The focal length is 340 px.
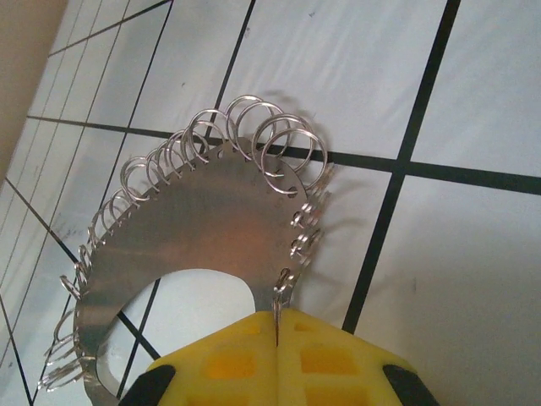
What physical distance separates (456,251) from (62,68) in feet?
1.65

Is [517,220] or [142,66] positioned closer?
[517,220]

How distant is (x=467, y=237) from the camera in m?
0.08

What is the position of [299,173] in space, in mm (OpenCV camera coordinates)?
(10, -11, 117)

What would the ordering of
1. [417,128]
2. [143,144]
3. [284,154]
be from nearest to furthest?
[417,128] < [284,154] < [143,144]

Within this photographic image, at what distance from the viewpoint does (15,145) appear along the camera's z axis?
536 mm

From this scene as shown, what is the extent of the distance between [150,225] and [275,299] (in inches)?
3.63

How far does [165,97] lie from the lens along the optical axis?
20.4 cm

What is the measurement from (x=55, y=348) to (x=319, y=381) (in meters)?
0.24

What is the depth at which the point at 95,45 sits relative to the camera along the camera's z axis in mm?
349

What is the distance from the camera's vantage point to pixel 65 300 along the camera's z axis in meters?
0.23

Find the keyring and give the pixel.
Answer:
[195,228]

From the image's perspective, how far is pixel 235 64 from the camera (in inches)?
6.34

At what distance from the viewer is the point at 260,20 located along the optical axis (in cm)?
15.6

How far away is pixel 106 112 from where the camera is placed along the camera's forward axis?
0.27 metres

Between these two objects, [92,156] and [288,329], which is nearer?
[288,329]

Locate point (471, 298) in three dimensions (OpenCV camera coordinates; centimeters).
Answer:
(4.5, 2.1, 7.5)

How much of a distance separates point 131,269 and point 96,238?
5.9cm
